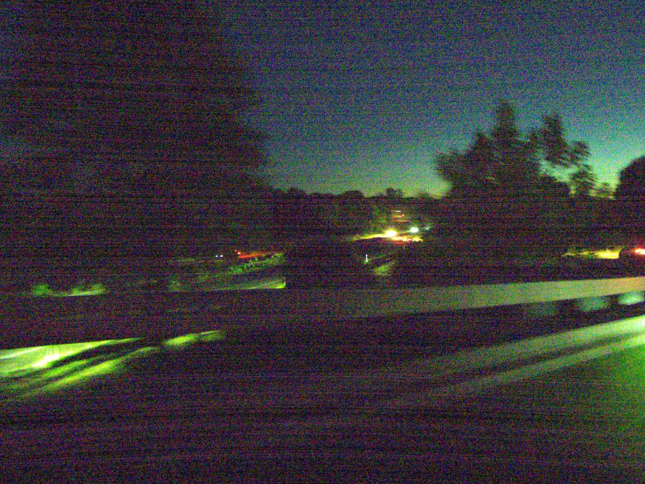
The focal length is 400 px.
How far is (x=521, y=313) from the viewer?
361cm

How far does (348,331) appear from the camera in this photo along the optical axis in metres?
2.50

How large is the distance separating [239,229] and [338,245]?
6.96 m

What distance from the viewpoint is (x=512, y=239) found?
1160cm

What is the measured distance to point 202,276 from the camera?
1824 cm

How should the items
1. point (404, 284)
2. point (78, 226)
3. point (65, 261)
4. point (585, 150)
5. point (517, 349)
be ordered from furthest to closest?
point (404, 284) → point (65, 261) → point (78, 226) → point (585, 150) → point (517, 349)

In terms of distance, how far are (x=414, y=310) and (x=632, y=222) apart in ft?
176

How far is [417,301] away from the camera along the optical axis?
25.3 meters

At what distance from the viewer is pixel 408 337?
2.78 meters

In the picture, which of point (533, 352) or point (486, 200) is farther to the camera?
point (486, 200)

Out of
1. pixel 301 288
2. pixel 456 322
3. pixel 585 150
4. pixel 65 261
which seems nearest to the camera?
pixel 456 322

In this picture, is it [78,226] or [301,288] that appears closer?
[78,226]

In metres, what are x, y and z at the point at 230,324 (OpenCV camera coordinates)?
(-2.96, 2.53, 12.58)

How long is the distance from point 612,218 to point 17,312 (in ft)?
238

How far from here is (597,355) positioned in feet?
13.2

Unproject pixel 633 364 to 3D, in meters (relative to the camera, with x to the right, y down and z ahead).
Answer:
(3.56, 1.35, 4.69)

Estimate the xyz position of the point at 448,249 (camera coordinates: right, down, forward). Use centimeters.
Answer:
(378, 22, 1213)

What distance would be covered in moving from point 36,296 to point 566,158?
33.1m

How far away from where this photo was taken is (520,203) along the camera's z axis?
1180 centimetres

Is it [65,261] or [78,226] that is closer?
[78,226]

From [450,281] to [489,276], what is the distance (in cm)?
130

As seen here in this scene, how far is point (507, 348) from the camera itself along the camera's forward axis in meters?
4.98

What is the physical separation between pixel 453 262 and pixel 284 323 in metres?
5.65
